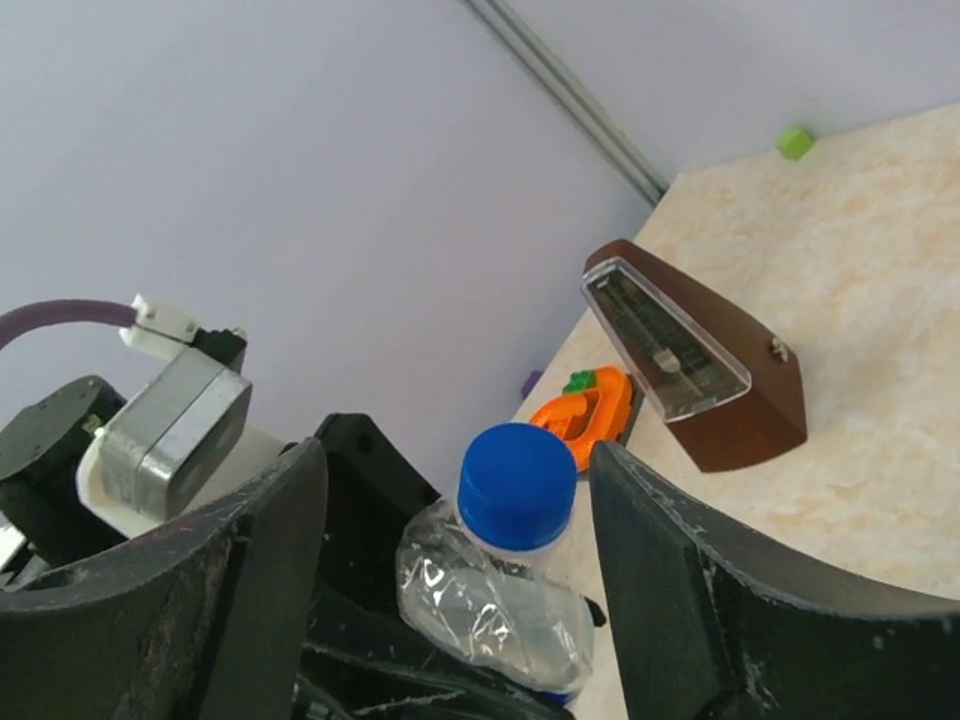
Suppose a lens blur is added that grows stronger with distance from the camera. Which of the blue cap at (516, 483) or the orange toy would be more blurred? the orange toy
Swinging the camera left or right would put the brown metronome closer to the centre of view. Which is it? right
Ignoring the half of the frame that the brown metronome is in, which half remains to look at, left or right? left
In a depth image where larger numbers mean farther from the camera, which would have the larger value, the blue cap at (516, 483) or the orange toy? the orange toy
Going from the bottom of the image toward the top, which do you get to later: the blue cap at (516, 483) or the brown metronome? the brown metronome
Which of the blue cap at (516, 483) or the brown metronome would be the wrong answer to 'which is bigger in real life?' the blue cap
